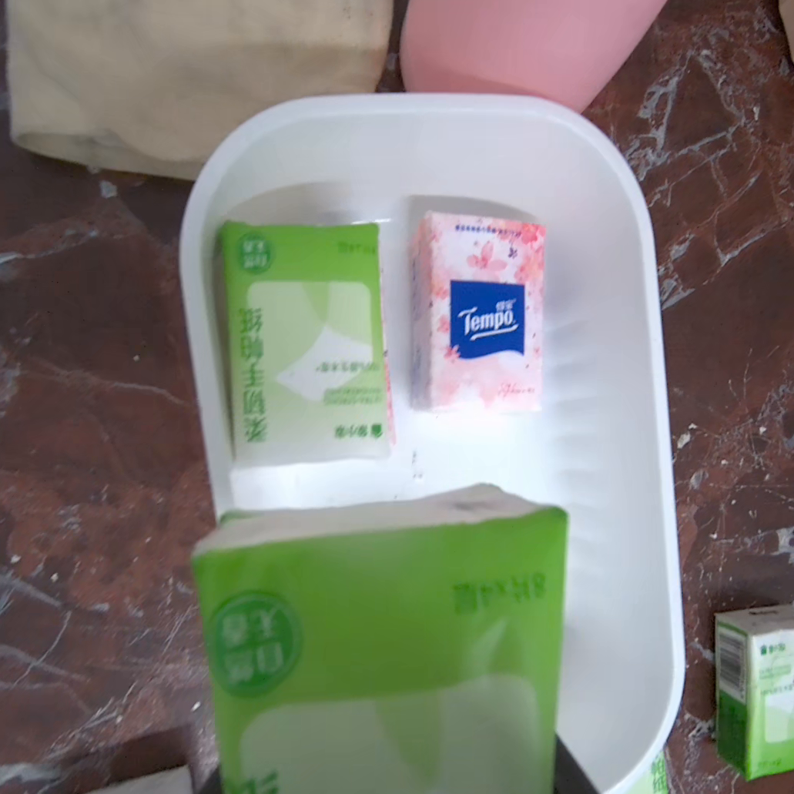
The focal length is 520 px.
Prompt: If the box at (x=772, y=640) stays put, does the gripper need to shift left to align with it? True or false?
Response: false

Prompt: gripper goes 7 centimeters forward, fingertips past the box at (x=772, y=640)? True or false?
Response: false

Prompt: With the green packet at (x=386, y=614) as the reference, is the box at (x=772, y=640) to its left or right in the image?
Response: right

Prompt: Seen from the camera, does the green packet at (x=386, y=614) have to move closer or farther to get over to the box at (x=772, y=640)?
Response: farther

